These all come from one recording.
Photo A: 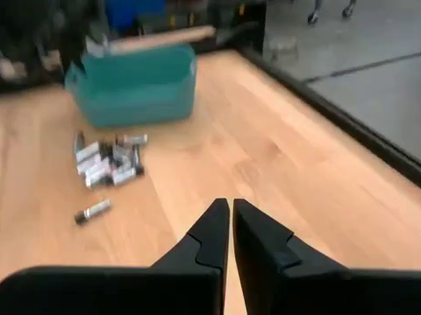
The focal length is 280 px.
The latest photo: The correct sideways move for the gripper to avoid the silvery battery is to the right.
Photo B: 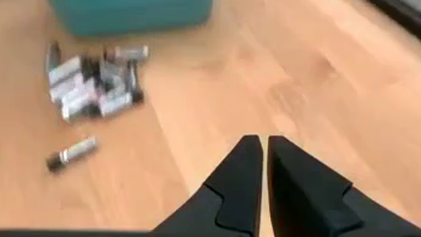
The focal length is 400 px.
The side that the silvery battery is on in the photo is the left.
